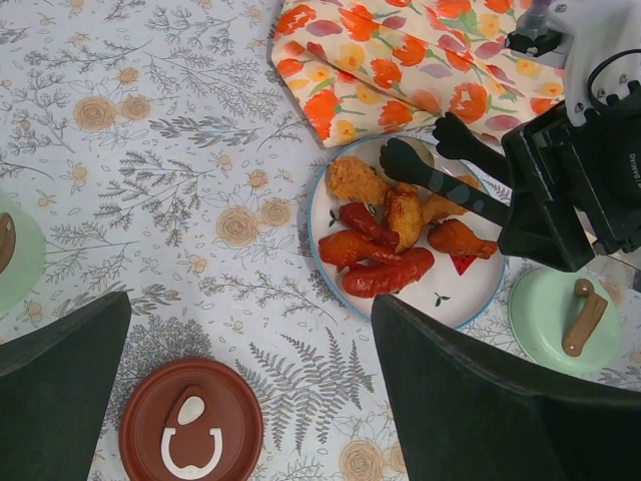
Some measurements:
If the dark red lid were slid sideways to the nearer side edge of the photo, which edge would it reach, left or right?
Answer: left
Would someone who claims the dark red lid lies right of the image centre be mistaken?
Answer: yes
